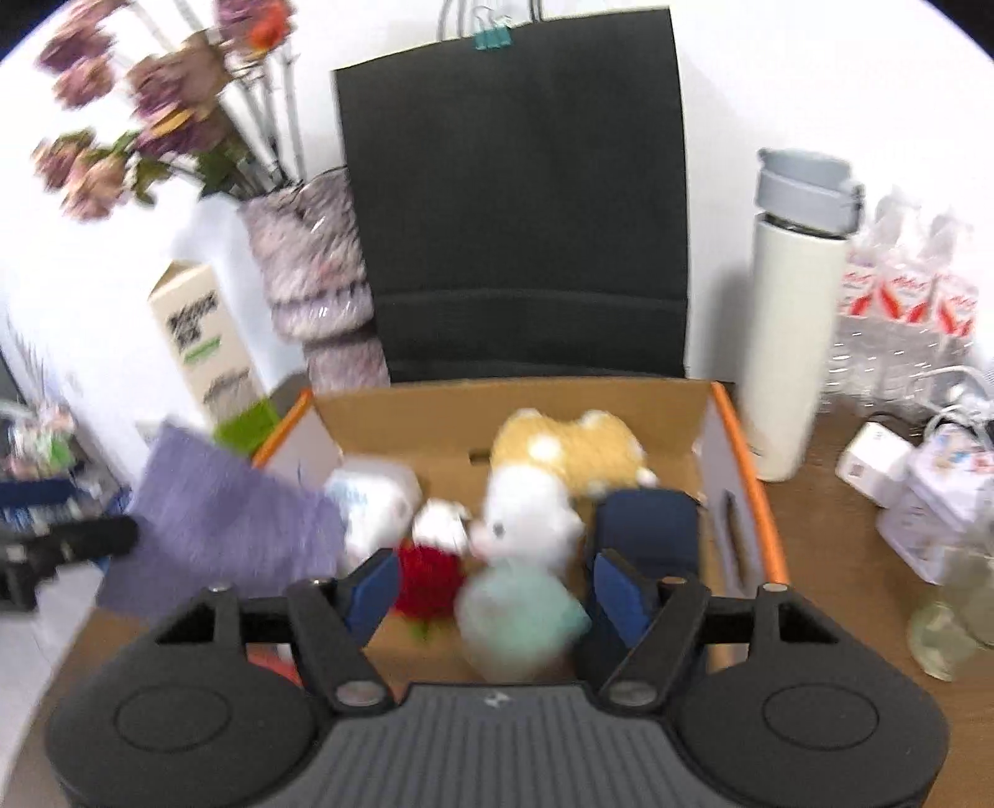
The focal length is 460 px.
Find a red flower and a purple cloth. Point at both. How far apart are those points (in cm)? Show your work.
Red flower: pixel (433, 576), depth: about 26.2 cm
Purple cloth: pixel (215, 520), depth: about 17.5 cm
Difference in the image plane: about 9.7 cm
Depth difference = 26.2 - 17.5 = 8.7 cm
Straight-line distance = sqrt(difference in the image plane^2 + depth difference^2) = sqrt(9.7^2 + 8.7^2) = 13.0 cm
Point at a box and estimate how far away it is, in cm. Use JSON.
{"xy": [194, 321], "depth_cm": 34.1}
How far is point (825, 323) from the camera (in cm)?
22.2
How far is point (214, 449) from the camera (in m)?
0.17
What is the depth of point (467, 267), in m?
0.32
